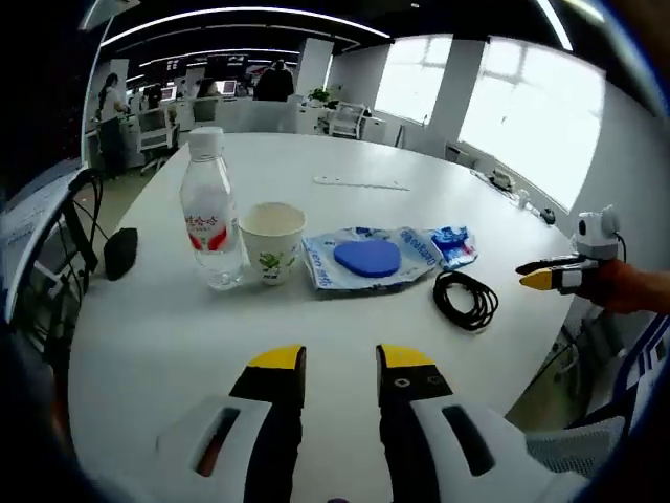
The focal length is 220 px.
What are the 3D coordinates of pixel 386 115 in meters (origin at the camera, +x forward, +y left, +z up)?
(3.631, -0.872, 2.562)

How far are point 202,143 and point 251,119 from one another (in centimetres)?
98.4

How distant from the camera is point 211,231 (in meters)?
0.177

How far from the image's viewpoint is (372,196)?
20.53 inches

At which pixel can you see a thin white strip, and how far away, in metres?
(361, 183), 0.569 metres

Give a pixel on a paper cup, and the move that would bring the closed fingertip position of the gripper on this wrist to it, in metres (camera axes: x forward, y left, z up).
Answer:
(272, 241), offset (0.085, 0.064, 0.058)

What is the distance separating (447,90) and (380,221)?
3314 mm

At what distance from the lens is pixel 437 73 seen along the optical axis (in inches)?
96.22

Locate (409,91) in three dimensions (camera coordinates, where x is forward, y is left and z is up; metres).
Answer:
(3.072, -1.220, 2.808)

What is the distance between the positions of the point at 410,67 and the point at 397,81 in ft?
1.453

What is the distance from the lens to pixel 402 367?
0.279 feet

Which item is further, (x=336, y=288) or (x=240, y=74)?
(x=240, y=74)

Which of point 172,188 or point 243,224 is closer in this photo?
point 243,224

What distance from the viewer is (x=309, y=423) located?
0.479 ft

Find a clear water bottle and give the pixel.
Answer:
[209,210]

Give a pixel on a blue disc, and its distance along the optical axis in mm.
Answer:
(366, 259), 314 mm

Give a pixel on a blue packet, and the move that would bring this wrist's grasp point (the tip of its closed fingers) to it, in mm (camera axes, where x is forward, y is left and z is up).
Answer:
(452,244), offset (267, -218, 60)

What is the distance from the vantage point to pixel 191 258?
0.839 ft

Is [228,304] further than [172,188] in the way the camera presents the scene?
No

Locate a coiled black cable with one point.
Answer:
(466, 299)

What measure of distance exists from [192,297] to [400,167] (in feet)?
2.735

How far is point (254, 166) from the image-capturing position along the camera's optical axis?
0.540 m

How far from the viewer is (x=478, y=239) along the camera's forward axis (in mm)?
487
